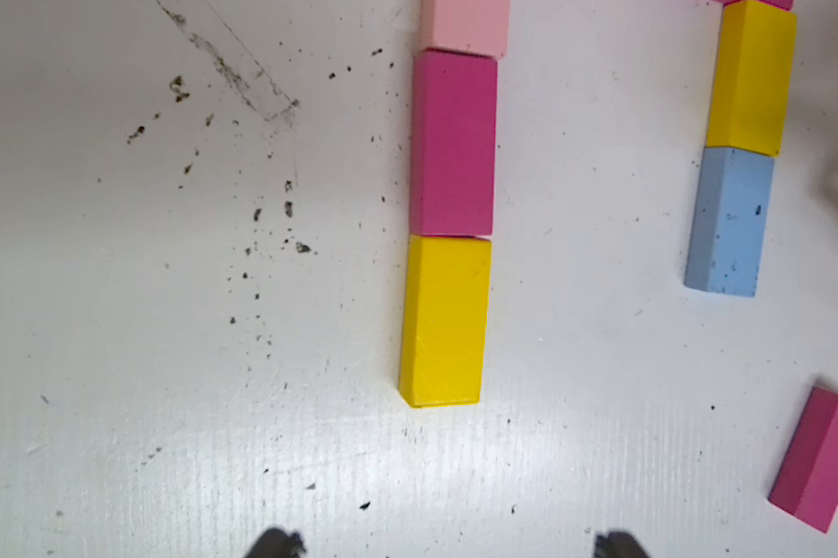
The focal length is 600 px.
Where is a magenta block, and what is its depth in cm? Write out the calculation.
Pixel: (456, 80)
Edge pixels: (412, 143), (495, 145)
Apparent size = sqrt((495 - 412)^2 + (145 - 143)^2) = 83 px
Actual size ≈ 3.0 cm
Depth = focal length * actual size / apparent size = 600 * 3.0 / 83 = 21.7 cm
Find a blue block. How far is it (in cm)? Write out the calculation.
Pixel: (736, 173)
Edge pixels: (694, 216), (765, 226)
Apparent size = sqrt((765 - 694)^2 + (226 - 216)^2) = 72 px
Actual size ≈ 3.2 cm
Depth = focal length * actual size / apparent size = 600 * 3.2 / 72 = 26.7 cm
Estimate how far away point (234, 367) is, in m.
0.204
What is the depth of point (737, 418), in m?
0.288
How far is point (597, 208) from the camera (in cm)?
25.3
